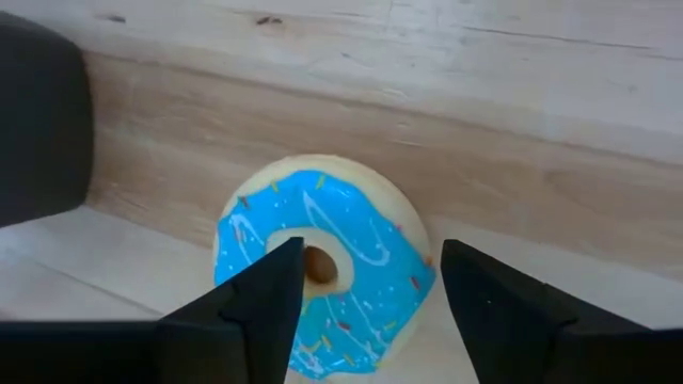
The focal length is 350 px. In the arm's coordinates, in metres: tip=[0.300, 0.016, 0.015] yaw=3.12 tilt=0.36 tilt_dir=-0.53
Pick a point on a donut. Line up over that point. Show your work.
Donut: pixel (319, 266)
Going straight down, the gripper lands at: (376, 251)
Gap right in the image ≈ -0.021 m
Gap up in the image ≈ -0.009 m
Image right, in the arm's axes = (cos(yaw), sin(yaw)) = (cos(3.12), sin(3.12)) = (-1.000, 0.022)
Image up, in the arm's axes = (-sin(yaw), cos(yaw)) = (-0.022, -1.000)
Move = gap right × image right + gap up × image up = -0.021 × (-1.000, 0.022) + (-0.009) × (-0.022, -1.000) = (0.021, 0.009) m
Target = tip + move = (0.300, 0.016) + (0.021, 0.009) = (0.321, 0.025) m
Distance to move = √(0.021² + 0.009²) = 0.023 m
Lined up already (within 0.02 m)? 0.023 ≥ 0.02, so no
